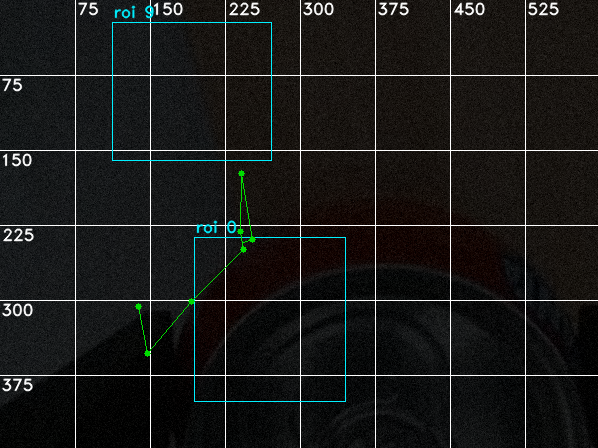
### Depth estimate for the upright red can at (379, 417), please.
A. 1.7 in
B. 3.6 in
B

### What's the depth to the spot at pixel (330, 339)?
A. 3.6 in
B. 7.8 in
A

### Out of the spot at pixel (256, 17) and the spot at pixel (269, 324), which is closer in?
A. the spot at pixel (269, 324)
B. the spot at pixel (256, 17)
A

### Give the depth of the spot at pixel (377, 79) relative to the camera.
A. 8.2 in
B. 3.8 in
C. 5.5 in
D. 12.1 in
A

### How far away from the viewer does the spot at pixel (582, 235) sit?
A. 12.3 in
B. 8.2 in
B

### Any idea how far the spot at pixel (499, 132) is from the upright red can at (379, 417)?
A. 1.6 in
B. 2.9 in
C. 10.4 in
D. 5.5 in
D

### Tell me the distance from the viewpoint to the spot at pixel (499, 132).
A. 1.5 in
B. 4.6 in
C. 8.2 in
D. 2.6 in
C

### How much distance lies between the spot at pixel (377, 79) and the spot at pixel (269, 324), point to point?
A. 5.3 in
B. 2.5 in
A

